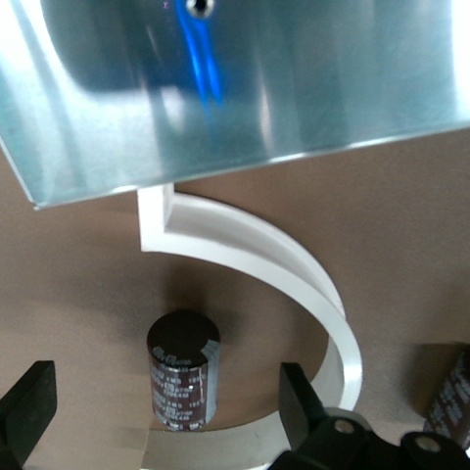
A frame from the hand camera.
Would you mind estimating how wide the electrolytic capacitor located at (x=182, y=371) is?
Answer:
2.7 cm
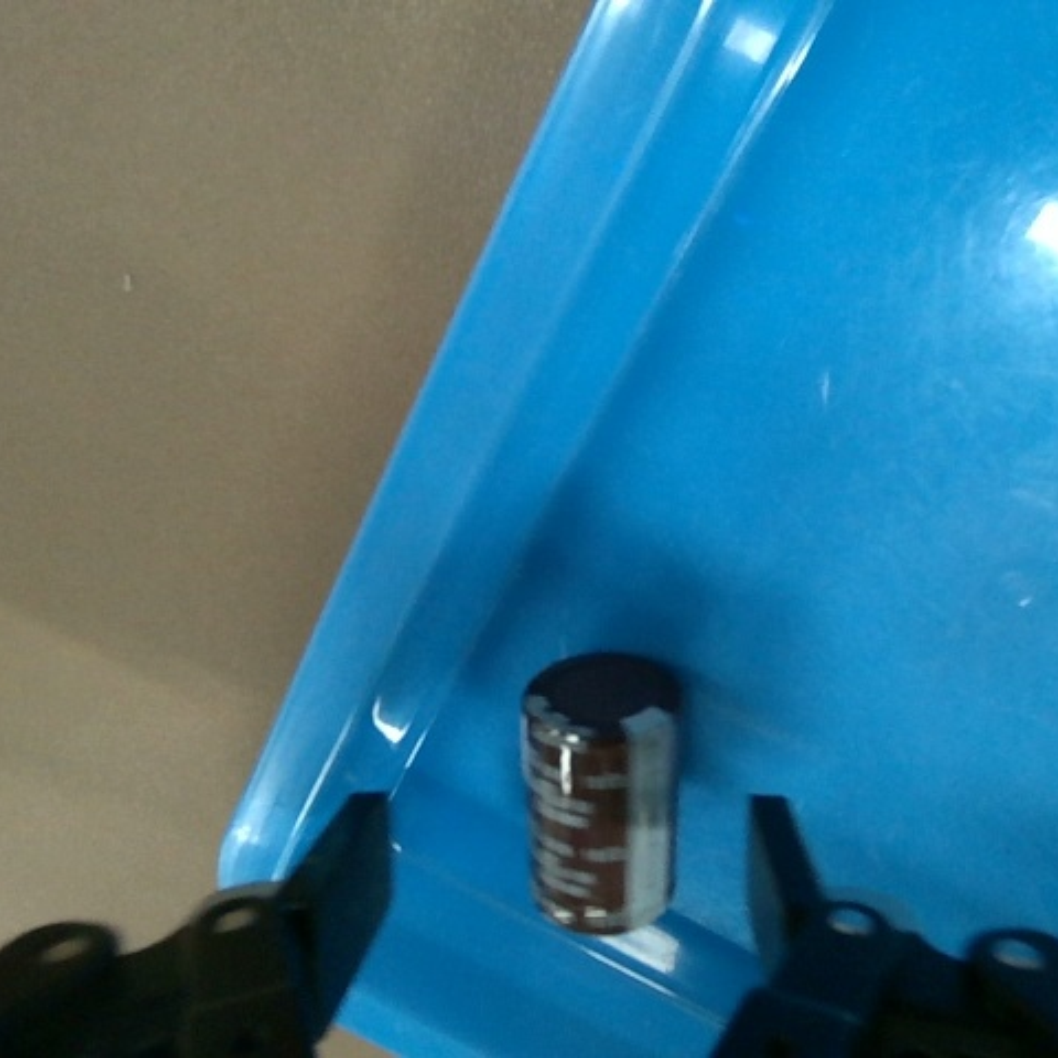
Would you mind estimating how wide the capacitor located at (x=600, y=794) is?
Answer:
2.6 cm
